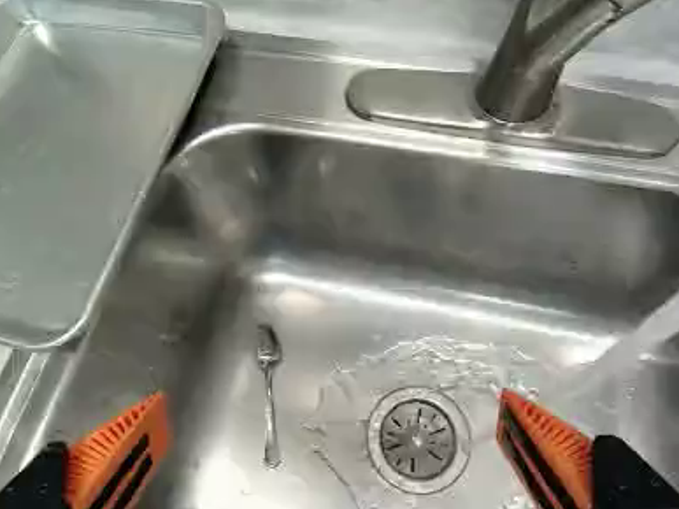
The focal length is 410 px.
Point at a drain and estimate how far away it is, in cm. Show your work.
Pixel: (416, 429)
Edges: (419, 388), (419, 492)
Span in the image = 492 - 388 = 104 px
Physical span: about 10.6 cm
Depth = focal length * physical span / span in the image = 410 * 10.6 / 104 = 41.8 cm
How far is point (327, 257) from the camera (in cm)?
45.1
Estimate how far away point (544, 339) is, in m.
0.434
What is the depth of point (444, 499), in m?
0.423
